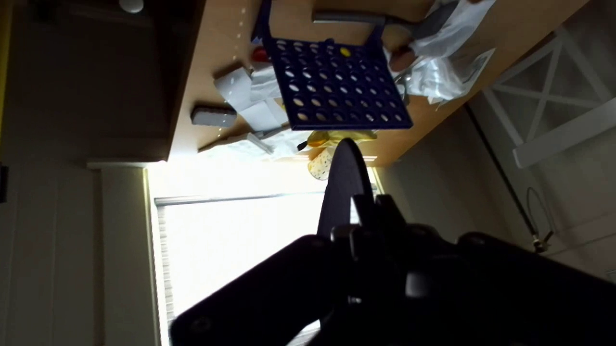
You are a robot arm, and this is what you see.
Which is further into the scene, the point at (131,79) or the point at (531,113)? -> The point at (531,113)
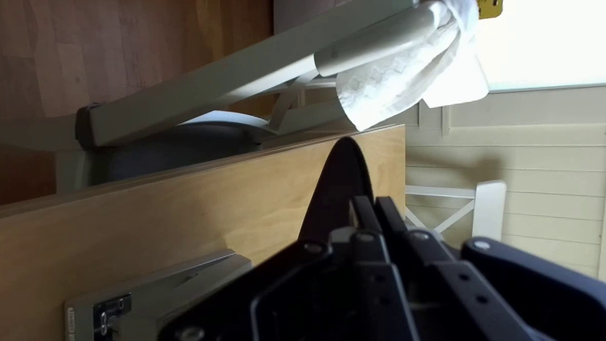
Which is further into the scene, the point at (320,251) or the point at (176,10)? -> The point at (176,10)
